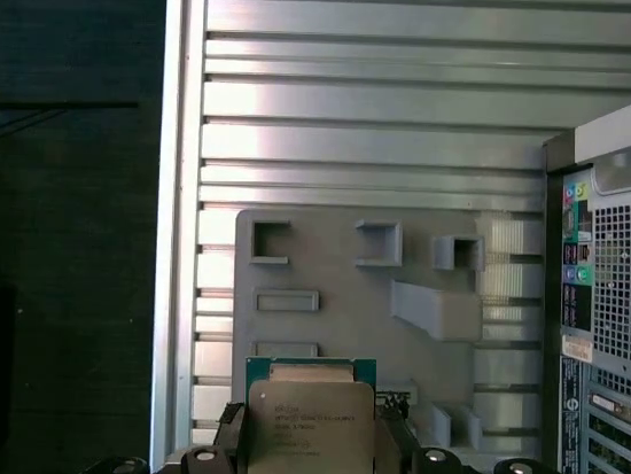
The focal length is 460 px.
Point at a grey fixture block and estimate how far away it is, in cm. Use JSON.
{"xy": [449, 316], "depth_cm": 27.1}
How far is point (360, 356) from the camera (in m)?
0.407
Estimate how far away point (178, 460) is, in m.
0.114
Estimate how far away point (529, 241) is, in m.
0.417
